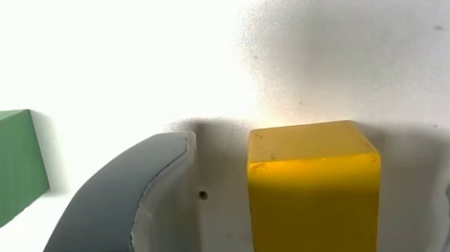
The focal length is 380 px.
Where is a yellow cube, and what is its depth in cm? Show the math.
Pixel: (313, 203)
Opposite edges: (249, 198), (379, 191)
Size in pixels = √((379 − 249)² + (198 − 191)²) = 130 px
Real size ≈ 4.0 cm
Distance from the camera = focal length × real size / size in pixels = 380 × 4.0 / 130 = 11.7 cm
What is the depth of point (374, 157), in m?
0.11
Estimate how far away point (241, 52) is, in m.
0.14
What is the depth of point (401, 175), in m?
0.15
